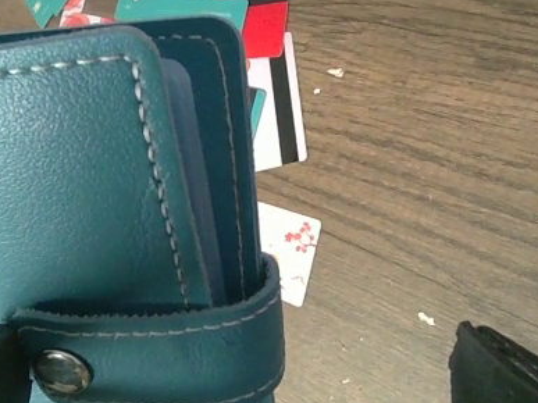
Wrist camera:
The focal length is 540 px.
Should someone behind the camera, looking the same way, grab the round metal stud with their right or left hand to avoid reaching across their body?
=> Left.
After a pan to centre the round metal stud that stops halfway, on which side of centre does the round metal stud remain, left or right?
=> Left.
